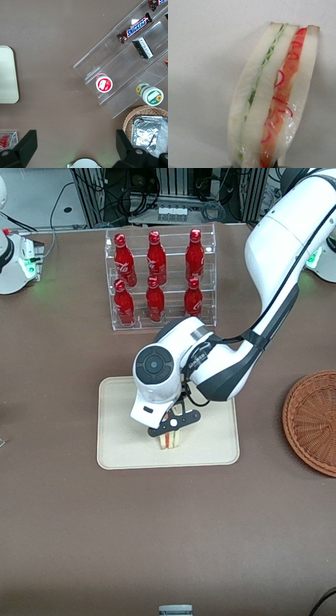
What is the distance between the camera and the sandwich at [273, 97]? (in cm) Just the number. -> 13.9
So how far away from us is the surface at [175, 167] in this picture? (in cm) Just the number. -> 26.1
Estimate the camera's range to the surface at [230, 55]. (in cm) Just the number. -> 21.2
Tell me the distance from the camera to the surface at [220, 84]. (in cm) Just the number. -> 22.2
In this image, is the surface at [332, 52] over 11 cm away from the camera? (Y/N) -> Y
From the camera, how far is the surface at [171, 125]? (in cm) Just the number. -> 24.6
